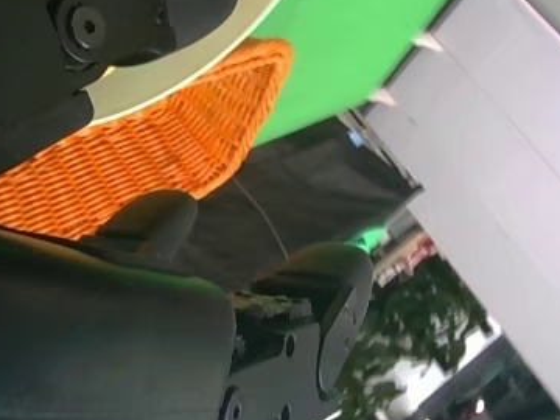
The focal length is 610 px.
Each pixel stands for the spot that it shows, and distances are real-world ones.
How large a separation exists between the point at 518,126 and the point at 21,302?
2.513 meters

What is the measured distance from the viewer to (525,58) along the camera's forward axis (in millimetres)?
2274

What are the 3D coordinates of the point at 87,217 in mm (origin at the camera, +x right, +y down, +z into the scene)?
(-150, 5, 465)

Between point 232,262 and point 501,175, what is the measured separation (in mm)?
1676

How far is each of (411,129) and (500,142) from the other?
38.4cm

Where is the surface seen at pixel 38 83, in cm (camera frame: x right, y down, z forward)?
(-3.1, -1.6, 7.5)

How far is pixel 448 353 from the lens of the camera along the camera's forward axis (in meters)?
4.312

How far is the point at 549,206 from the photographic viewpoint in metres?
2.391

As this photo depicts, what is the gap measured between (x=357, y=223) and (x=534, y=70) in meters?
1.415

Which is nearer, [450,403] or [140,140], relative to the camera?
[140,140]

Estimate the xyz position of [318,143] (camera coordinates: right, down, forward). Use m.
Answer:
(0.080, -0.144, 1.307)

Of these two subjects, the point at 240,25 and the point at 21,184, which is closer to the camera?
the point at 240,25

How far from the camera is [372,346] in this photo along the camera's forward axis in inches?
163.06

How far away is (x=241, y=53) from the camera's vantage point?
1.309 ft

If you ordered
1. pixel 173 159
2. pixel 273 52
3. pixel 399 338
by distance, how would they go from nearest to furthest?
pixel 273 52 < pixel 173 159 < pixel 399 338

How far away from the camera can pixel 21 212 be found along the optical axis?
432mm

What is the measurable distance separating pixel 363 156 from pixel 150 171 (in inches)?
33.33

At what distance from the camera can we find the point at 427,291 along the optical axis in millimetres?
4089

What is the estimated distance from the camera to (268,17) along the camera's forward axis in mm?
515

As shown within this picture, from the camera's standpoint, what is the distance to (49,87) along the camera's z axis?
0.077 metres

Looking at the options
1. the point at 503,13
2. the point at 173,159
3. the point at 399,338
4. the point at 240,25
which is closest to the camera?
the point at 240,25

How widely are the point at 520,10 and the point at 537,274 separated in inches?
41.05

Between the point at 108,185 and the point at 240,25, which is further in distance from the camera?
the point at 108,185
